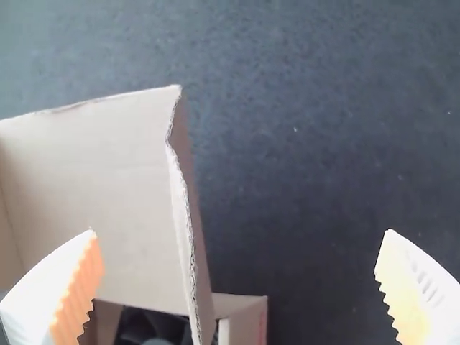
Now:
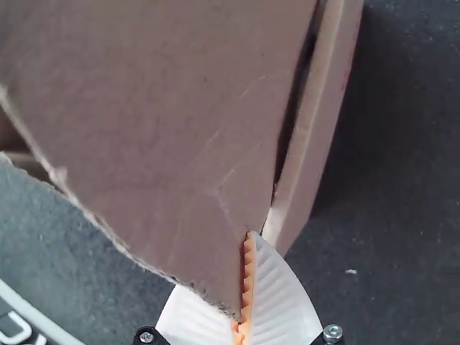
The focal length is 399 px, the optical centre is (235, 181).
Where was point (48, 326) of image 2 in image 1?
out of view
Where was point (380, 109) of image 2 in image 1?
out of view
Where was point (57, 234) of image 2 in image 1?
out of view
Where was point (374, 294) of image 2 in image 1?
out of view
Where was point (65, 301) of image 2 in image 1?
out of view
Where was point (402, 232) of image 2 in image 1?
out of view
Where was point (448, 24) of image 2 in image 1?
[342, 323]
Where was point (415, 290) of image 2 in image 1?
out of view
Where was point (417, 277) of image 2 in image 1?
out of view
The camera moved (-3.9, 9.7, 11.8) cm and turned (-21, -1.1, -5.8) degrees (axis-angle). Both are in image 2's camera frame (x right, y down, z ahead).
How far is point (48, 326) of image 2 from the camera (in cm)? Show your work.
In image 1: out of view, so can't triangulate
Depth by eye ≈ 31.2 cm
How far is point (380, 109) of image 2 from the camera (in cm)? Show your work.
In image 1: out of view, so can't triangulate
Depth by eye ≈ 19.5 cm
